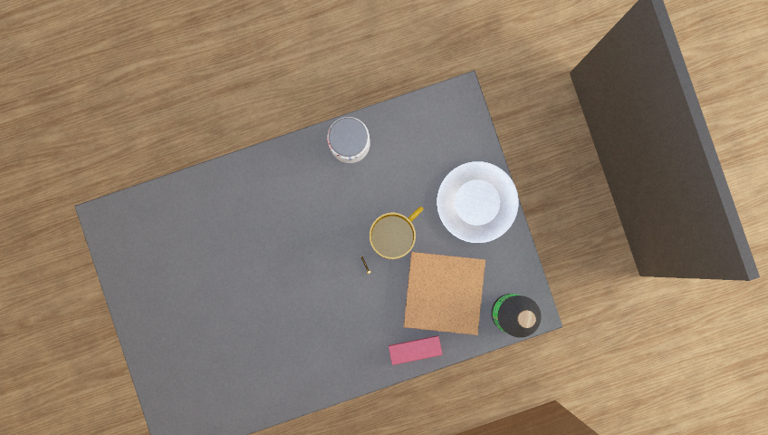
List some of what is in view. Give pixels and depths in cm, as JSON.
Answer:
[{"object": "jar", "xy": [349, 140], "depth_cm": 245.4}, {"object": "mug", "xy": [393, 234], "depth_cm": 257.4}]

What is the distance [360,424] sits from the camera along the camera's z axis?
336.0cm

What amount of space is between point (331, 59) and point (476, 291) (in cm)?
105.7

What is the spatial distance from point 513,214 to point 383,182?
10.26 inches

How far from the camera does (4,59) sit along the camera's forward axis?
339.6 cm

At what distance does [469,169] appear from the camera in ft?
8.433

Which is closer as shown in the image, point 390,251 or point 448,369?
point 390,251

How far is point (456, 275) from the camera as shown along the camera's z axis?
255.0 cm

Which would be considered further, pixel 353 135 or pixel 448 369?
pixel 448 369

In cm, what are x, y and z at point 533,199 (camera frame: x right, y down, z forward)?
(38.5, -4.5, 338.1)

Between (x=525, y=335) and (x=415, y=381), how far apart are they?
1022 mm

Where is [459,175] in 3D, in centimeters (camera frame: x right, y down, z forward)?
(14.8, -8.2, 257.1)

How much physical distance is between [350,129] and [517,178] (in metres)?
1.015

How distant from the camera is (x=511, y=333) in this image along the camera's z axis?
237.6 centimetres

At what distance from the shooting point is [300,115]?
3.390 meters

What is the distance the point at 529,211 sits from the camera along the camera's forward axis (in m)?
3.380

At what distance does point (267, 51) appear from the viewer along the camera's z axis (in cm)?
339.6

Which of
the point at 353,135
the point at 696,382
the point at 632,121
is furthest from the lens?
the point at 696,382
